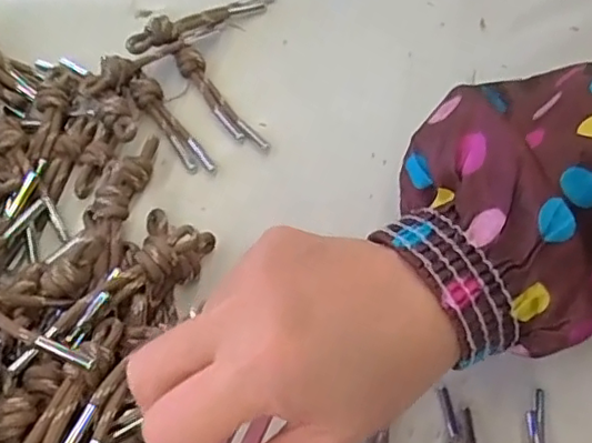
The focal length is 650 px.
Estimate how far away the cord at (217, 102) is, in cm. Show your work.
Edges: (182, 46), (264, 151)
Actual size ~ 7.5 cm
Apparent size = sqrt((264 - 182)**2 + (151 - 46)**2) = 133 px
Depth = focal length * actual size / apparent size = 650 * 7.5 / 133 = 36.7 cm
